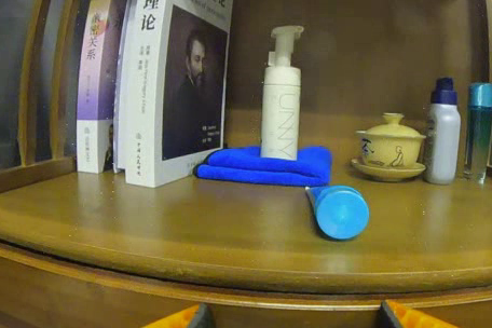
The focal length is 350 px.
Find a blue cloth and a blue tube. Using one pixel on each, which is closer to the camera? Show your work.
Blue cloth: pixel (238, 164), depth ≈ 36.5 cm
Blue tube: pixel (340, 204), depth ≈ 20.6 cm
Comparison: 20.6 < 36.5
Answer: blue tube
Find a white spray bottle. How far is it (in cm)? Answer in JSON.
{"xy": [282, 74], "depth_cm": 39.3}
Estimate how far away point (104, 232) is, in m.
0.188
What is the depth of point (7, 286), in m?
0.142
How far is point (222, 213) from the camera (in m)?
0.250
